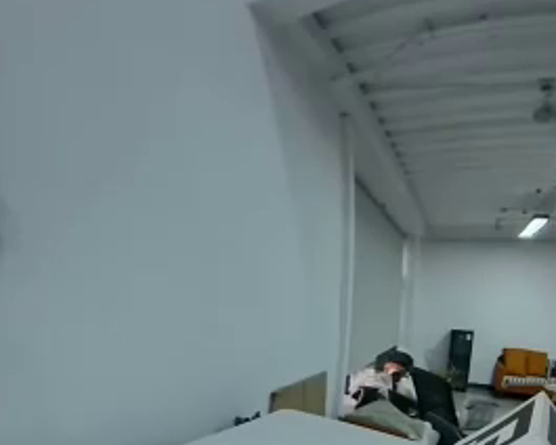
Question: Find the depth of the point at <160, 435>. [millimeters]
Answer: 680 millimeters

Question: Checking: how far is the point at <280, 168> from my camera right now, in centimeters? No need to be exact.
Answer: 136 centimeters

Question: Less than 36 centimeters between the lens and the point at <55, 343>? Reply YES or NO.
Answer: NO

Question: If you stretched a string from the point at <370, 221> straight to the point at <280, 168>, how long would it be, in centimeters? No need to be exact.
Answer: 211 centimeters

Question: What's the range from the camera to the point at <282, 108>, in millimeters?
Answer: 1441 millimeters

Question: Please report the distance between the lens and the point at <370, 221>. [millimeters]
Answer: 3263 millimeters

